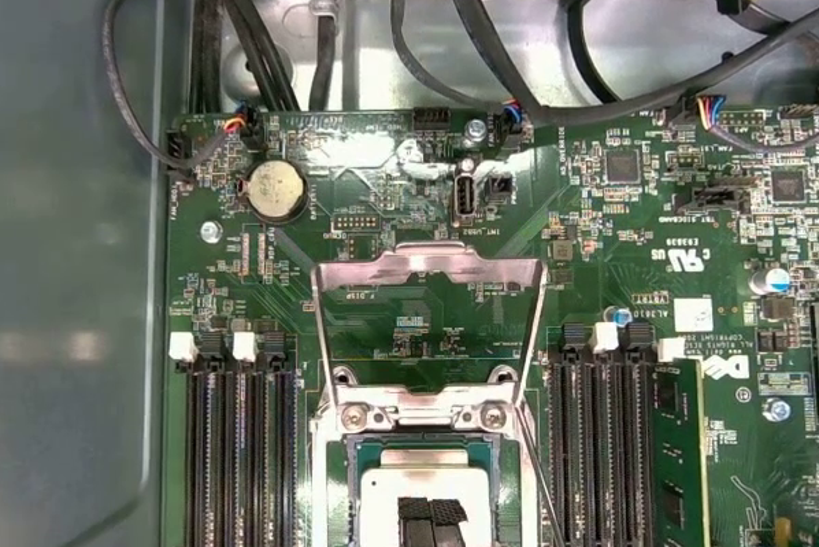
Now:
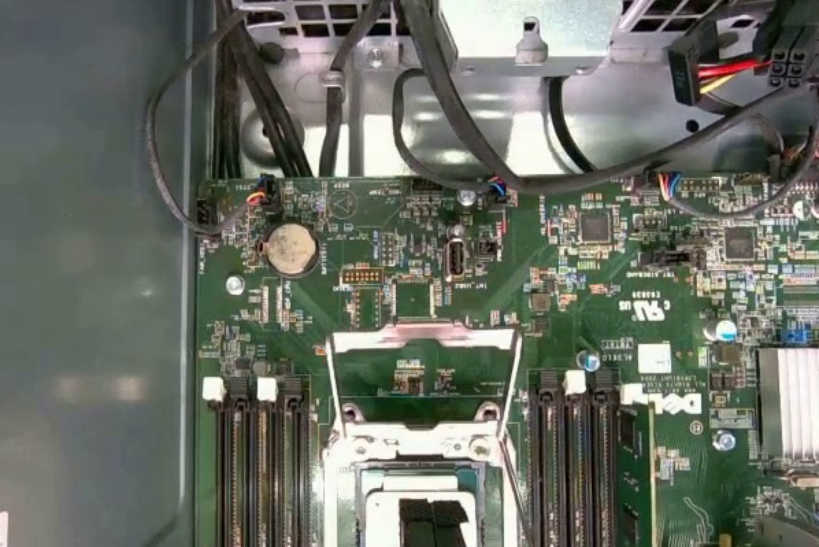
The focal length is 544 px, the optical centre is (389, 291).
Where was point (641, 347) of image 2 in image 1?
[678, 302]
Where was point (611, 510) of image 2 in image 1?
[647, 490]
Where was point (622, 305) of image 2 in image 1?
[655, 253]
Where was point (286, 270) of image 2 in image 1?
[270, 213]
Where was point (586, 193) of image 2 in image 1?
[612, 128]
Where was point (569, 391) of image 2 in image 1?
[597, 347]
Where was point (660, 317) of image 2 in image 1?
[699, 267]
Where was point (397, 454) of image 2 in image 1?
[397, 424]
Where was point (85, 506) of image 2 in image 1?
[7, 467]
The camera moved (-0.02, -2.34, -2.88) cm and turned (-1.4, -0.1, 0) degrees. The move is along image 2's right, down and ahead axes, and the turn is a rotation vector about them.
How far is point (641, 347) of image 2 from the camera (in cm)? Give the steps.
Same point in image 1: (678, 302)
Lens distortion: small
With the camera's turn undone = (678, 302) rotated by (1.4, 0.1, 0) degrees = (679, 289)
Shift in y = 289 - 347 = -58 px
Pixels from centre = 289 - 291 = -2 px
Depth = (focal length · move down - pixels from centre · move ahead) / shift = (544 · (-2.34) - (-2) · (-2.88)) / (-58) = (-1272.96 - 5.76) / (-58) = -1278.72 / (-58) = 22.0 cm
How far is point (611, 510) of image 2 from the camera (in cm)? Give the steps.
Same point in image 1: (647, 490)
Lens distortion: small
With the camera's turn undone = (647, 490) rotated by (1.4, 0.1, 0) degrees = (646, 475)
Shift in x = 646 - 611 = 35 px
Pixels from centre = 646 - 389 = 257 px
Depth = (focal length · move right - pixels from centre · move ahead) / shift = (544 · (-0.02) - 257 · (-2.88)) / 35 = (-10.88 - (-740.16)) / 35 = 729.28 / 35 = 20.8 cm
